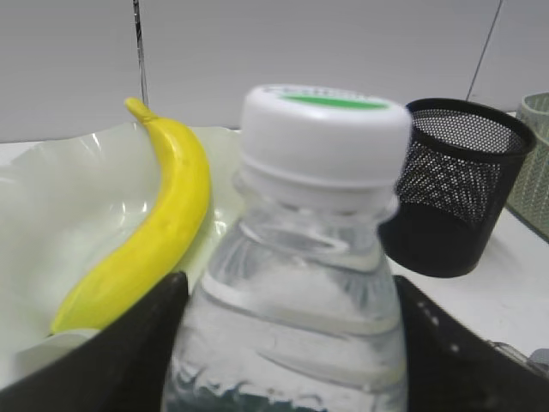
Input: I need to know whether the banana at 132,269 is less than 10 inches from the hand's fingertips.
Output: Yep.
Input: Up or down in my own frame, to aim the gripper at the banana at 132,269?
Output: Down.
